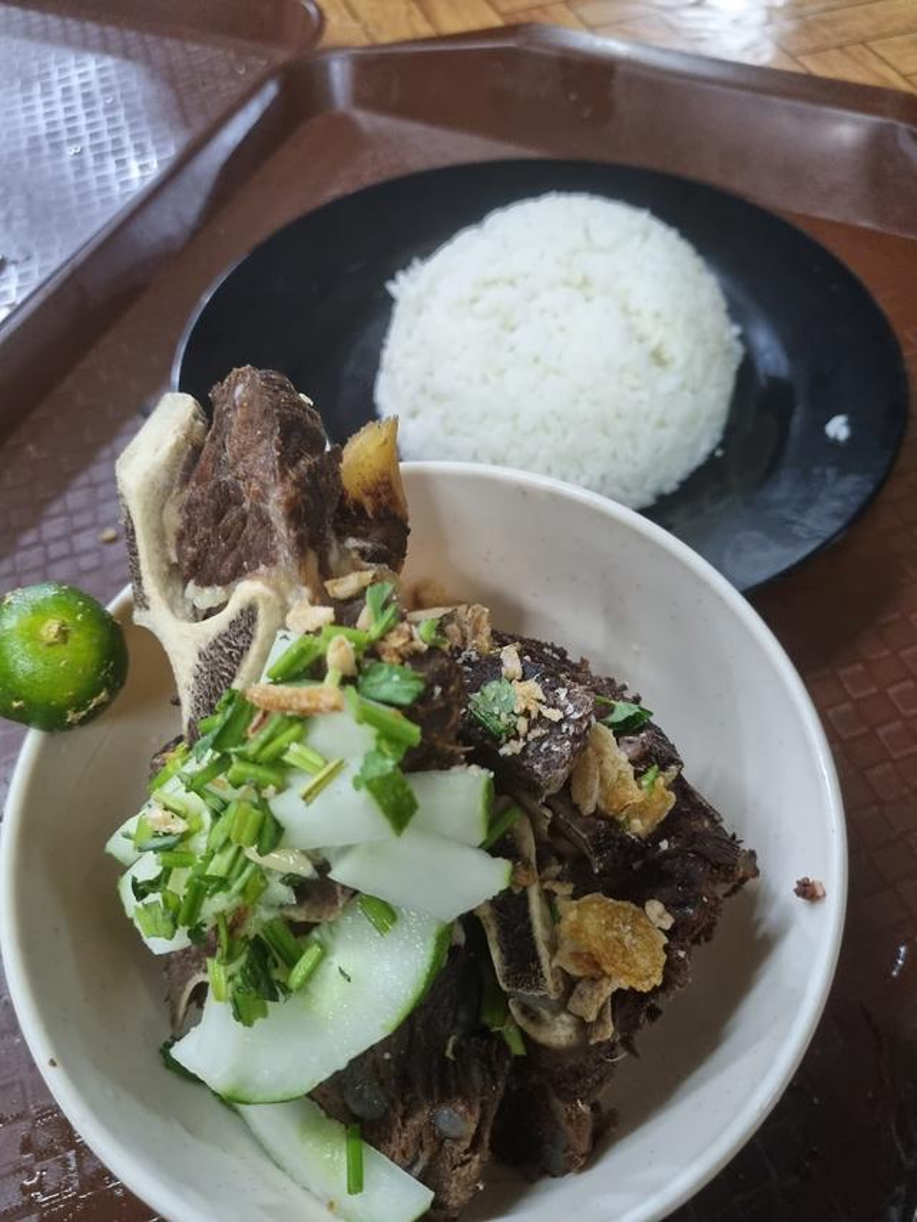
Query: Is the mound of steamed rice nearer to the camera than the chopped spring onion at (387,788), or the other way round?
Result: chopped spring onion
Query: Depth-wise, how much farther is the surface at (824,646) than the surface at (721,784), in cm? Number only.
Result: 8.6
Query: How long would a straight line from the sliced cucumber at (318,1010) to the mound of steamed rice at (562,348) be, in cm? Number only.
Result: 28.0
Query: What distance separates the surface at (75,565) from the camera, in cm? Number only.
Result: 45.0
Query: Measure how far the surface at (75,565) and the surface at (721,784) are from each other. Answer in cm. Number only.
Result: 22.6
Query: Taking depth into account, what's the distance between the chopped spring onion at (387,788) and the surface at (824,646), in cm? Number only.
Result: 21.5
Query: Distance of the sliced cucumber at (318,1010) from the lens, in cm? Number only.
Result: 26.0
